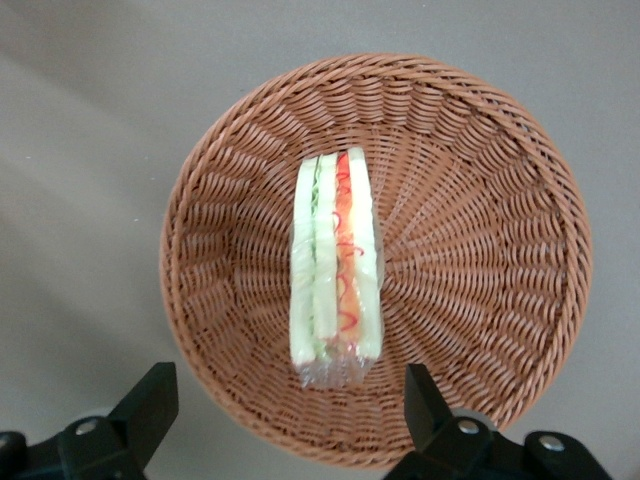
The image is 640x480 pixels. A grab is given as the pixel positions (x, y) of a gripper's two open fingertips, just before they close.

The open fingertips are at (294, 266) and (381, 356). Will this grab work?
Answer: No

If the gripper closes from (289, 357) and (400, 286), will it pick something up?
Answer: Yes

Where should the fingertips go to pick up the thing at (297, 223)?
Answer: [[263, 284], [410, 294]]

